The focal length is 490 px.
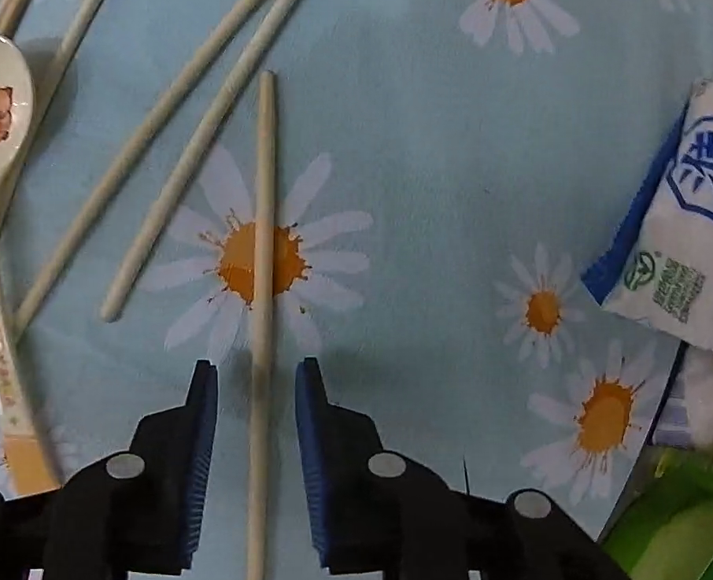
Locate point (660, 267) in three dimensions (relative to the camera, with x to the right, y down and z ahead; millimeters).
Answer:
(105, -5, 141)

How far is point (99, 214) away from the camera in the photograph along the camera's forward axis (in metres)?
0.126

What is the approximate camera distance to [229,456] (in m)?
0.137

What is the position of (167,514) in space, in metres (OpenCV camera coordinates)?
(-0.028, 0.037, 0.067)

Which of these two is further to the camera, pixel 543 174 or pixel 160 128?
pixel 543 174

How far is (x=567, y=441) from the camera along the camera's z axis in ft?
0.513

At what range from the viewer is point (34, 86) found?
108 millimetres

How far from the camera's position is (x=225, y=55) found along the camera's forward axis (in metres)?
0.129

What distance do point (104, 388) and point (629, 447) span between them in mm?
190

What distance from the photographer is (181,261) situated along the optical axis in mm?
131

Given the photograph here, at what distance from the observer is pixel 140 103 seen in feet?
0.412

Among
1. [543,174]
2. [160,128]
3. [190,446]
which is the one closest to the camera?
[190,446]

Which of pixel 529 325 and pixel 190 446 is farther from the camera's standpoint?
pixel 529 325

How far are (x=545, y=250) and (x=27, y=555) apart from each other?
0.515ft

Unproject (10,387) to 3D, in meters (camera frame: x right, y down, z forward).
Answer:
(-0.100, 0.031, 0.114)

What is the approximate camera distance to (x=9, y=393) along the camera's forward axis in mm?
114

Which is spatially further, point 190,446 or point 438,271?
point 438,271

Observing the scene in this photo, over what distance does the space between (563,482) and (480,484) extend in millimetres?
36

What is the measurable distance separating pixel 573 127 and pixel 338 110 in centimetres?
8.3

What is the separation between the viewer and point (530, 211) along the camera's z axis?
0.486 ft

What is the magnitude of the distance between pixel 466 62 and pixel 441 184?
0.042 meters

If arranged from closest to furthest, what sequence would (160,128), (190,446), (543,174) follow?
(190,446) < (160,128) < (543,174)
